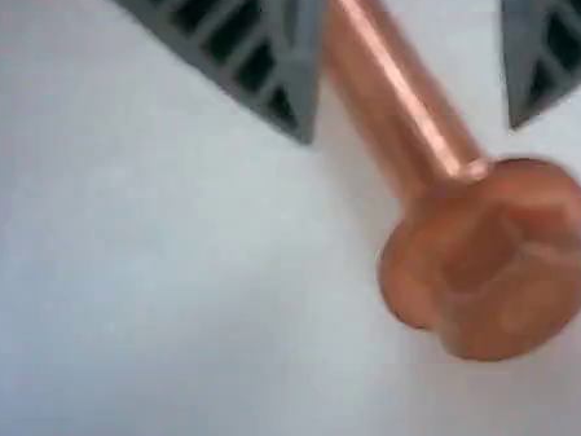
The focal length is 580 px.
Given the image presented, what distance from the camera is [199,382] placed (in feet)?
0.587

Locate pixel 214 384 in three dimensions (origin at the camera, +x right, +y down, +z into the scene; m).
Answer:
(-0.024, 0.052, 0.179)

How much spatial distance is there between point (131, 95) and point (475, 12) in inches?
3.43

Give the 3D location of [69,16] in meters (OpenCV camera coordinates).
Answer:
(-0.052, -0.047, 0.140)

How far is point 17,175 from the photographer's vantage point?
153mm

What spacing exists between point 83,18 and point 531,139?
117 millimetres

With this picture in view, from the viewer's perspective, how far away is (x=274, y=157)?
155 millimetres

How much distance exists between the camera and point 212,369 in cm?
17.7

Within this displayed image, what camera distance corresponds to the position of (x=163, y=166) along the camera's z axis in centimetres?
15.4

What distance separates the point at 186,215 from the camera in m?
0.160

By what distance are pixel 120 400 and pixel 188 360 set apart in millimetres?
25

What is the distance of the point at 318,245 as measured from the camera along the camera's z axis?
16.5 centimetres

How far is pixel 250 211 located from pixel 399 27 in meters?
0.060

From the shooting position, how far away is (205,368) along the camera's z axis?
0.581 ft

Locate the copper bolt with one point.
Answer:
[484,260]
